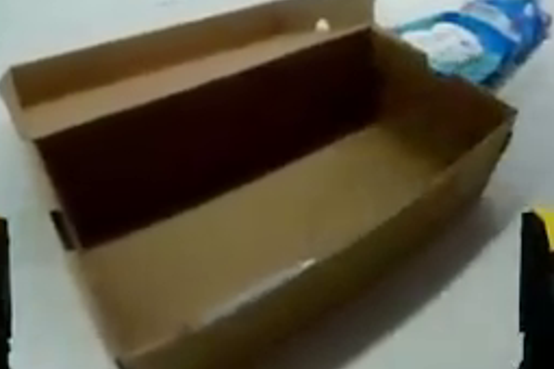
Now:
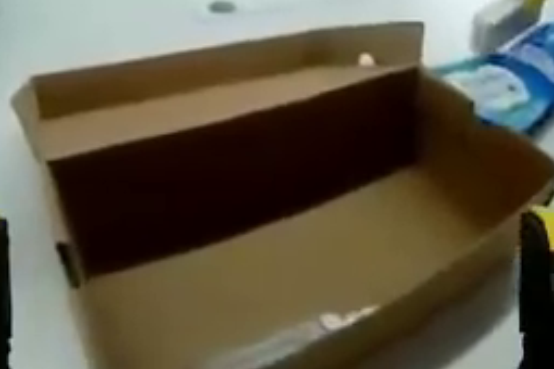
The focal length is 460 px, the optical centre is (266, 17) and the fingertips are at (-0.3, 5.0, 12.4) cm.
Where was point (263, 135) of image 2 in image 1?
[232, 100]
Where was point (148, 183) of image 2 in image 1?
[130, 150]
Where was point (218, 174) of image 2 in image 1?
[194, 138]
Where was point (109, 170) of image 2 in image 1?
[93, 143]
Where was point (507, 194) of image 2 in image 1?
[463, 138]
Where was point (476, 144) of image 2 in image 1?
[433, 96]
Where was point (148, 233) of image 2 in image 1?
[134, 199]
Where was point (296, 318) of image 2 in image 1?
[280, 266]
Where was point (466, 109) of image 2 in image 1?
[420, 63]
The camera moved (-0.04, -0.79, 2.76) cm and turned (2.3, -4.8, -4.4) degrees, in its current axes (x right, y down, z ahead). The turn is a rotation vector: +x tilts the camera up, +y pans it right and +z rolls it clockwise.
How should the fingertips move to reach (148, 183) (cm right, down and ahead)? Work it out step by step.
Match in image 1: (130, 150)
Lens distortion: too large to triangulate
Depth: about 27.0 cm
Right of the camera: about -7.4 cm
Down from the camera: about 10.5 cm
From the fingertips = (right, down, depth) - fingertips = (-7.4, 10.5, 27.0) - (-0.3, 5.0, 12.4) = (-7.1, 5.5, 14.6) cm
Between the fingers? no
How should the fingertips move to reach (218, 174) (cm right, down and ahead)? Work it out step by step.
Match in image 1: (194, 138)
Lens distortion: too large to triangulate
Depth: about 29.5 cm
Right of the camera: about -3.2 cm
Down from the camera: about 10.6 cm
From the fingertips = (right, down, depth) - fingertips = (-3.2, 10.6, 29.5) - (-0.3, 5.0, 12.4) = (-2.9, 5.6, 17.1) cm
Between the fingers? no
